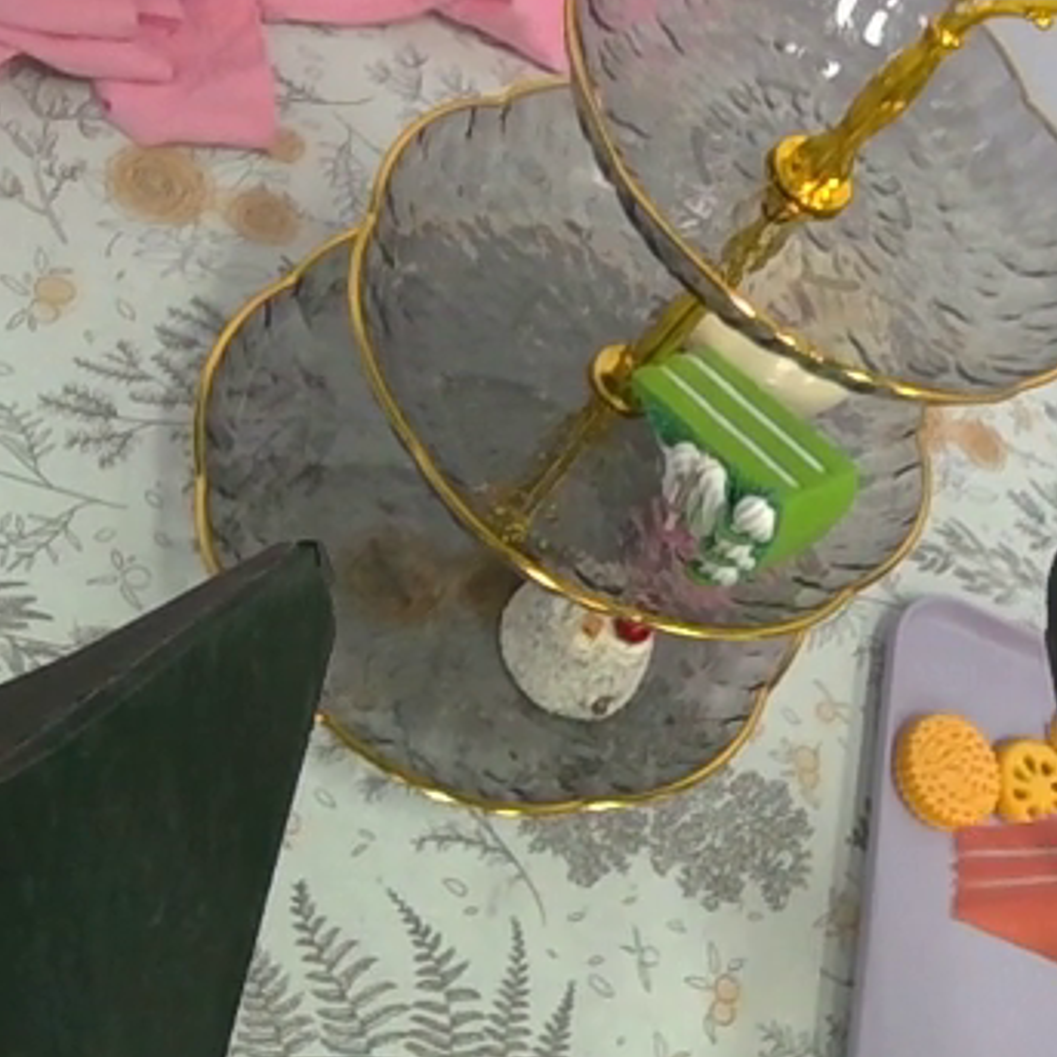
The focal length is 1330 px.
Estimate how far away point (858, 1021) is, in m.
0.47
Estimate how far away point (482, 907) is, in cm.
43.5
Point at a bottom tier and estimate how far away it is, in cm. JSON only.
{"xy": [309, 473], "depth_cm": 47.8}
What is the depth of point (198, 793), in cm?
11.2
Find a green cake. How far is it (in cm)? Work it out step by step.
Location: (756, 473)
Opposite edges: (662, 481), (814, 430)
Size in pixels = sqrt((814 - 662)^2 + (481 - 430)^2) = 160 px
True size: about 4.7 cm
Depth = focal length * true size / size in pixels = 1330 * 4.7 / 160 = 39.1 cm
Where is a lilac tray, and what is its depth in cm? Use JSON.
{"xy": [990, 1040], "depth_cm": 50.0}
